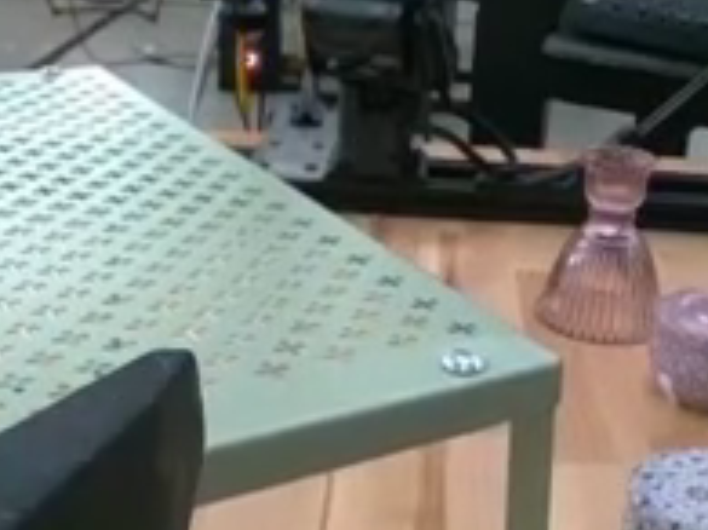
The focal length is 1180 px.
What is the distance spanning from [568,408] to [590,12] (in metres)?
0.62

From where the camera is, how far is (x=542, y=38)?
106.4 centimetres

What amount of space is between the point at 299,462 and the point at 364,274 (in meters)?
0.06

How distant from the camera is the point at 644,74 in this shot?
3.416 feet

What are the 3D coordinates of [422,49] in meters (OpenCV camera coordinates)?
(0.044, -0.134, 0.720)

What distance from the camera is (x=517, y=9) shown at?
106.1 centimetres

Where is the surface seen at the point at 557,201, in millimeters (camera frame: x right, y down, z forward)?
(131, -41, 742)

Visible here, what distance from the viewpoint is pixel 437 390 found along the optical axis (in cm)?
21.6

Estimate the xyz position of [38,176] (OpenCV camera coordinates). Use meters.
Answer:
(-0.076, -0.022, 0.293)

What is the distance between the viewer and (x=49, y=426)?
9.0 cm

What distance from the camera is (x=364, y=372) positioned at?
220 millimetres

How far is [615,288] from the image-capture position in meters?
0.60

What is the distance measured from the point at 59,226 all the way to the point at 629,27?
0.85 meters

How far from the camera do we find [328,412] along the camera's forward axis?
207 millimetres

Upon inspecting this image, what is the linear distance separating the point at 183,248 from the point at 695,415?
1.059ft

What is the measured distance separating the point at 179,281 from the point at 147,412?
15.5 centimetres

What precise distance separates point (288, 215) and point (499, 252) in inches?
16.42

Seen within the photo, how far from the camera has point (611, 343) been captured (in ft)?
1.91
